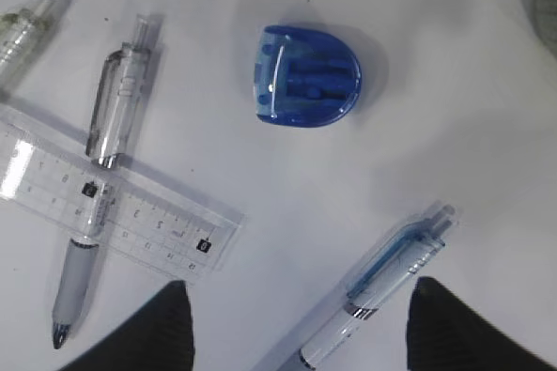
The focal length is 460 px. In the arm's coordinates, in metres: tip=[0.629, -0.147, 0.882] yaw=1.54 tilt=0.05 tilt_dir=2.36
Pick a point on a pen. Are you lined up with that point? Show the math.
Pen: at (416, 243)
Going straight down, the gripper lands at: (287, 177)
Gap right in the picture ≈ 0.058 m
Gap up in the picture ≈ -0.028 m
Picture right, in the arm's axes = (cos(yaw), sin(yaw)) = (cos(1.54), sin(1.54)) = (0.031, 1.000)
Picture up, in the arm's axes = (-sin(yaw), cos(yaw)) = (-1.000, 0.031)
Move = gap right × picture right + gap up × picture up = 0.058 × (0.031, 1.000) + (-0.028) × (-1.000, 0.031) = (0.030, 0.057) m
New position = tip + move = (0.629, -0.147) + (0.030, 0.057) = (0.659, -0.090) m
Distance to move = √(0.030² + 0.057²) = 0.064 m
Lined up (within 0.02 m)? 0.064 ≥ 0.02, so no
